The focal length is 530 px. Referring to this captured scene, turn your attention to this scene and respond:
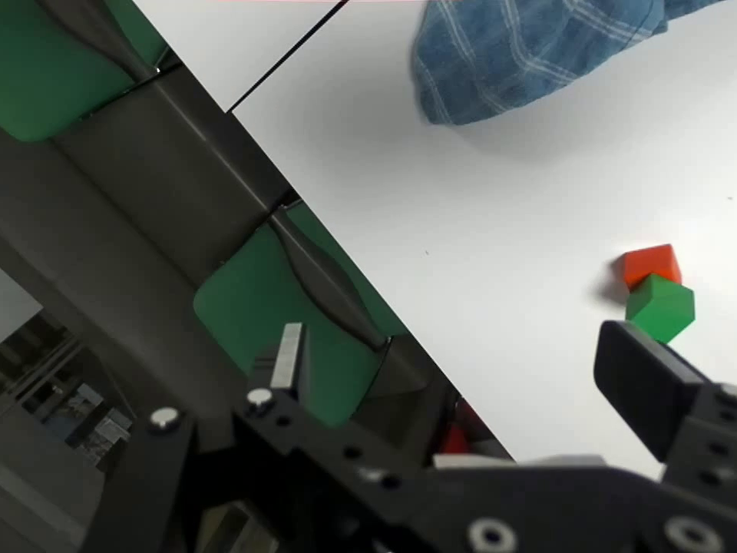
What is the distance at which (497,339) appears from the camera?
2.725 ft

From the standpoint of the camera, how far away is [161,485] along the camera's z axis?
8.8 centimetres

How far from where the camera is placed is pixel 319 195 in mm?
778

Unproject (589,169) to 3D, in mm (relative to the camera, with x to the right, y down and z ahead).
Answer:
(251, -122, 611)

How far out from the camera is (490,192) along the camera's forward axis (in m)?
0.675

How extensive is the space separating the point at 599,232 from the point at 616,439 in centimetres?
40.4

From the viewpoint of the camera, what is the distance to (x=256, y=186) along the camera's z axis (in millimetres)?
1279

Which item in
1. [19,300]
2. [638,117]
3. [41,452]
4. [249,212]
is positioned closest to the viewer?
[638,117]

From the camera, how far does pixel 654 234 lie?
24.86 inches

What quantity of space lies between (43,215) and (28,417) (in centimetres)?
322.5

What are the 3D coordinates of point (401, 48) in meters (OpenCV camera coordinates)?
(0.037, -0.259, 0.599)

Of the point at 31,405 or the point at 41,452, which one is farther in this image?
the point at 31,405

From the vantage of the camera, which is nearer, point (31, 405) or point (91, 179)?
point (91, 179)

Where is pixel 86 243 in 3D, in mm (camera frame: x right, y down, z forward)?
(-842, -100, 1532)

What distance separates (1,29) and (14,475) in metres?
3.648

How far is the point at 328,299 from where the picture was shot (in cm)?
133.2

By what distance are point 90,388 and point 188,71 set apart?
411.4 cm

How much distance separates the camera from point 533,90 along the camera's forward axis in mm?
524

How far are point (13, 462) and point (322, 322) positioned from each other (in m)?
3.561

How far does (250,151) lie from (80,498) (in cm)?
376.5

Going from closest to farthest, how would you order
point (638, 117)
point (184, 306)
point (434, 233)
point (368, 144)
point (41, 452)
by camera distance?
point (638, 117) → point (368, 144) → point (434, 233) → point (184, 306) → point (41, 452)

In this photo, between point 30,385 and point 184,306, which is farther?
point 30,385

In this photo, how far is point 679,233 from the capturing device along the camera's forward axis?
0.621 m
